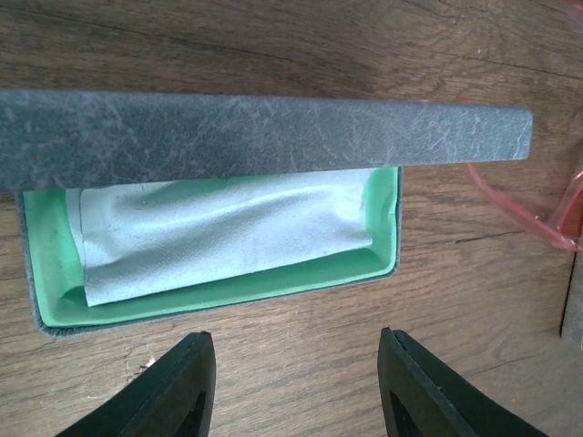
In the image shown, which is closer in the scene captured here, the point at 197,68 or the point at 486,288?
the point at 197,68

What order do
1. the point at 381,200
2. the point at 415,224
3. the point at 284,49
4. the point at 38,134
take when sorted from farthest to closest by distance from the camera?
the point at 415,224
the point at 381,200
the point at 284,49
the point at 38,134

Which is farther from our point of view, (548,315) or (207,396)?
(548,315)

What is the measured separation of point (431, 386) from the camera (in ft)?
0.206

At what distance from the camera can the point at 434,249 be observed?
22.3 cm

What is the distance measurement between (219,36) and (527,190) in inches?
9.07

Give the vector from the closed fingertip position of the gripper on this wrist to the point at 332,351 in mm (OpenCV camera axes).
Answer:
(21, 39, 107)

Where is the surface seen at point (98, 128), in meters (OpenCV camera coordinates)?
(-0.036, -0.017, 0.064)

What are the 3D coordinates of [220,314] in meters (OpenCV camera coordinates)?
(-0.035, 0.044, 0.170)

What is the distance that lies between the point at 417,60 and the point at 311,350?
6.70 inches

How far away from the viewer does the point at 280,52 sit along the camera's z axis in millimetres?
162

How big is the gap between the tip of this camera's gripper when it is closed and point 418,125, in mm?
69

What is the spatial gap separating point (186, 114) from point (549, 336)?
0.345m

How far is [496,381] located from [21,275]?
313 mm

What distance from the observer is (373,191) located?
0.185m

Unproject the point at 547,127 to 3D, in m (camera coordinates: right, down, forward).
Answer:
(0.180, -0.067, 0.252)

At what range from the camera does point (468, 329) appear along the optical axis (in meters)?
0.249

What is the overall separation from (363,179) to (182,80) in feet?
0.302

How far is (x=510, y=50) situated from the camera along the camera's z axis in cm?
22.4

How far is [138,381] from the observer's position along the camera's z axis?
6.5 cm

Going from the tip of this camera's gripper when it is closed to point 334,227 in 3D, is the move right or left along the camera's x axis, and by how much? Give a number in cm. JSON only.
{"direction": "right", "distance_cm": 1.9}

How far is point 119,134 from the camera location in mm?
66

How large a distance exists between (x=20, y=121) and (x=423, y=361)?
86 millimetres

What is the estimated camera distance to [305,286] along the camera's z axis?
168 mm

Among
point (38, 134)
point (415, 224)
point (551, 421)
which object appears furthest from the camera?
point (551, 421)

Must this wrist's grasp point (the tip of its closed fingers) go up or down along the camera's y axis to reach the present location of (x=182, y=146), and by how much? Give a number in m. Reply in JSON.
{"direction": "up", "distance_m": 0.050}
